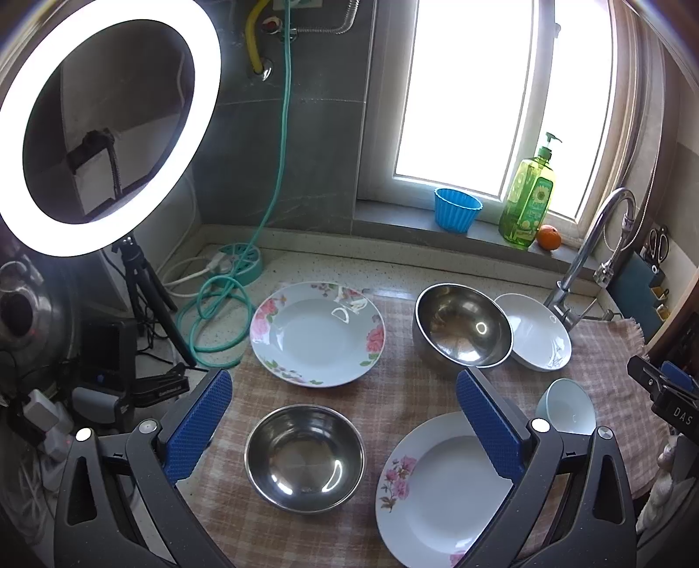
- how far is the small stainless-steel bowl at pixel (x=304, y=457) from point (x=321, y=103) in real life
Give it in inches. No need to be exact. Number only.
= 20
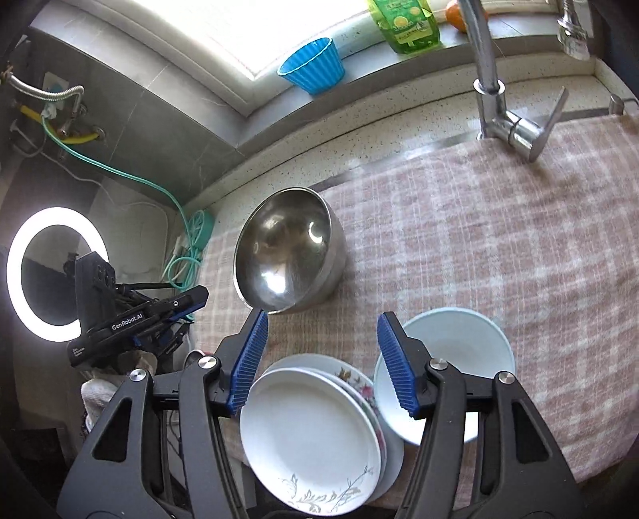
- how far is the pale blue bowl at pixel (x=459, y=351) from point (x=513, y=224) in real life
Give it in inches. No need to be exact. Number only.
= 5
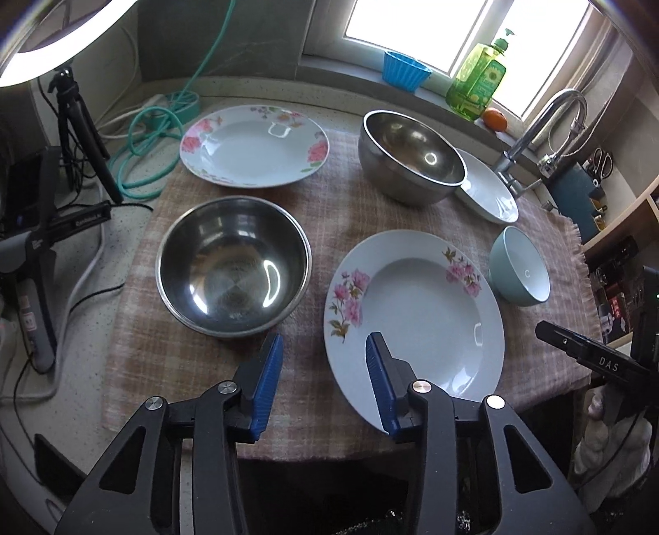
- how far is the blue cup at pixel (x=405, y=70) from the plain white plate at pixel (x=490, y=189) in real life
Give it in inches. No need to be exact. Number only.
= 12
